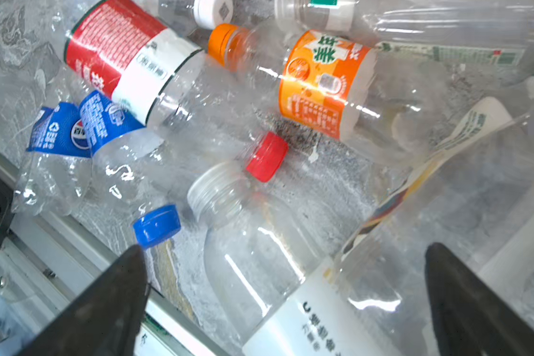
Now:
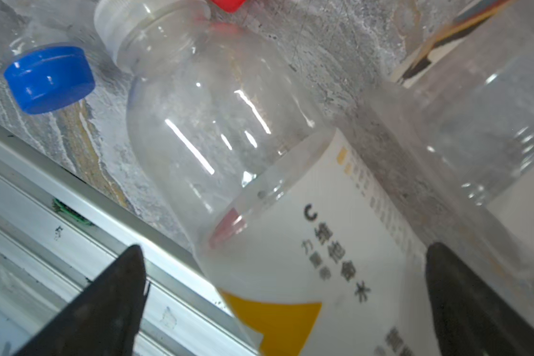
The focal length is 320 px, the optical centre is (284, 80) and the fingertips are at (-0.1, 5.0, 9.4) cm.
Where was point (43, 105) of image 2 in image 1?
[152, 244]
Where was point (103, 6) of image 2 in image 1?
[193, 188]
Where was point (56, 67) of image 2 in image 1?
[162, 219]
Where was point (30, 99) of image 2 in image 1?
[147, 241]
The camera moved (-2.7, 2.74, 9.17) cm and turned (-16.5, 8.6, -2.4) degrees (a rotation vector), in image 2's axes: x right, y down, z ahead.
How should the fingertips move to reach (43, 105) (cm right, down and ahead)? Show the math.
Same point in image 1: (152, 244)
Lens distortion: small
Without the rotation = (152, 244) rotated by (16.5, -8.6, 2.4) degrees = (103, 141)
Shift in x = 103 − 43 = 60 px
Pixels from centre = 103 − 284 = -181 px
Depth = (focal length × move right − pixels from centre × move ahead) / shift = (320 × (-2.7) − (-181) × 9.17) / 60 = (-864 − (-1659.77)) / 60 = 795.77 / 60 = 13.3 cm
Right of the camera = (x − centre x) × depth / focal length = (43 − 284) × 13.3 / 320 = -10.0 cm
Down from the camera = (y − centre y) × depth / focal length = (105 − 80) × 13.3 / 320 = 1.0 cm
From the fingertips = (right, down, depth) − fingertips = (-10.0, 1.0, 13.3) − (-0.1, 5.0, 9.4) = (-9.9, -4.0, 3.9) cm
Between the fingers? no
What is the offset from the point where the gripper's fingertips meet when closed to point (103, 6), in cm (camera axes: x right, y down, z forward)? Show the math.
Same point in image 1: (193, 188)
Lens distortion: small, but non-square pixels can throw off triangulation
Depth ≈ 11.2 cm
Right of the camera ≈ -6.3 cm
Down from the camera ≈ -2.4 cm
From the fingertips = (right, down, depth) − fingertips = (-6.3, -2.4, 11.2) − (-0.1, 5.0, 9.4) = (-6.2, -7.4, 1.8) cm
Between the fingers? no
